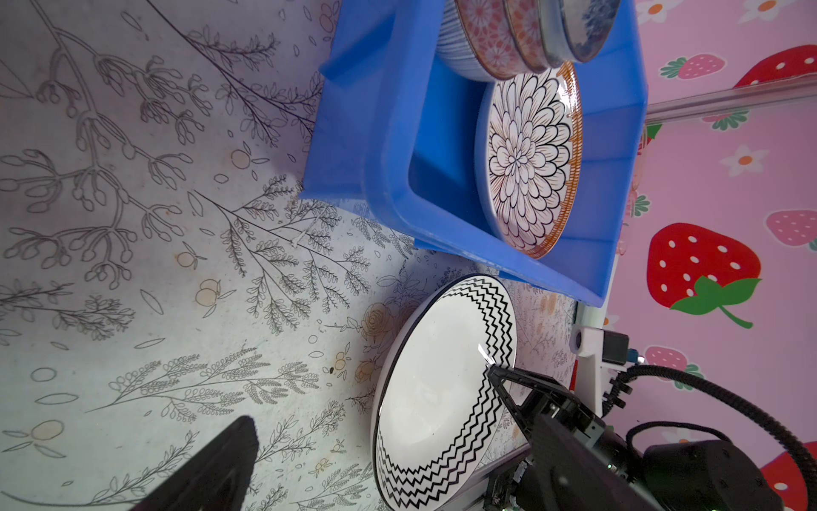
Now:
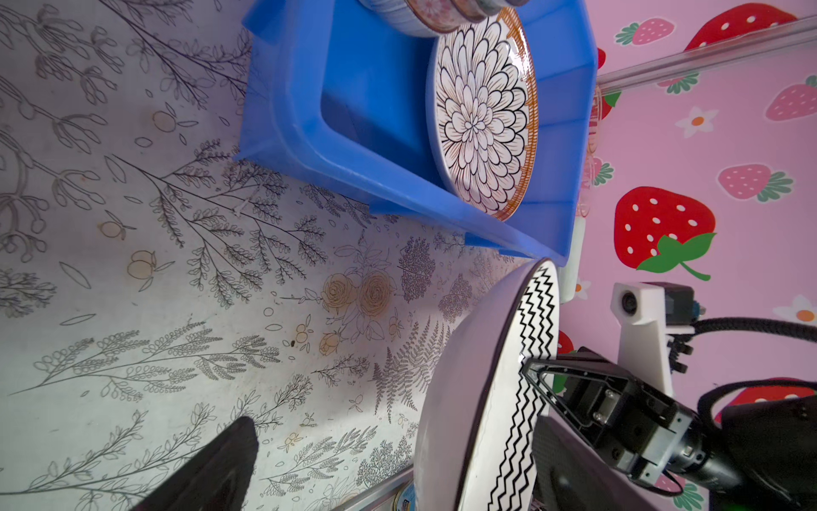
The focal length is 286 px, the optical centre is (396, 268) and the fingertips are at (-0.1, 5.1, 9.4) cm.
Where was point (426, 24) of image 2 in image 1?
[489, 73]
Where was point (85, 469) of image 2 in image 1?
[140, 486]
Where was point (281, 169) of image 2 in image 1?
[338, 204]
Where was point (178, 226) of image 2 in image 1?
[243, 256]
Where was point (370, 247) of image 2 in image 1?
[410, 277]
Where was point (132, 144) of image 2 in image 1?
[211, 180]
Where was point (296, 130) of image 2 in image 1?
[386, 198]
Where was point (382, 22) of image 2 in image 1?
[445, 67]
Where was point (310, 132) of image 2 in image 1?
[398, 199]
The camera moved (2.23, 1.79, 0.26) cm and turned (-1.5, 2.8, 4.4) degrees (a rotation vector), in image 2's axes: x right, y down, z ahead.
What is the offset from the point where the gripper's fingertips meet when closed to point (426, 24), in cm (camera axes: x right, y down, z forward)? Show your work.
Same point in image 1: (489, 73)
Lens distortion: small
With the camera's turn undone = (489, 73) rotated by (1.5, -2.8, -4.4) degrees = (460, 58)
Shift in x = 460 - 426 = 34 px
Pixels from centre = 460 - 396 = 64 px
Depth = (focal length * move right - pixels from centre * move ahead) / shift = (286 * 2.23 - 64 * 0.26) / 34 = (637.78 - 16.64) / 34 = 621.14 / 34 = 18.3 cm
Right of the camera ~ 1.9 cm
Down from the camera ~ -14.6 cm
From the fingertips = (right, down, depth) - fingertips = (1.9, -14.6, 18.3) - (-0.1, 5.1, 9.4) = (2.0, -19.7, 8.9) cm
Would the fingertips close on that exact spot? no
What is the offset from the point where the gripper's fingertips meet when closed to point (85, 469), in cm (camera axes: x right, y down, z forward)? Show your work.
Same point in image 1: (140, 486)
Lens distortion: small
With the camera's turn undone = (140, 486) rotated by (1.5, -2.8, -4.4) degrees = (137, 504)
Shift in x = 137 - 85 = 52 px
Pixels from centre = 137 - 396 = -259 px
Depth = (focal length * move right - pixels from centre * move ahead) / shift = (286 * 2.23 - (-259) * 0.26) / 52 = (637.78 - (-67.34)) / 52 = 705.12 / 52 = 13.6 cm
Right of the camera ~ -14.9 cm
Down from the camera ~ 9.0 cm
From the fingertips = (right, down, depth) - fingertips = (-14.9, 9.0, 13.6) - (-0.1, 5.1, 9.4) = (-14.8, 3.9, 4.2) cm
Would the fingertips close on that exact spot? no
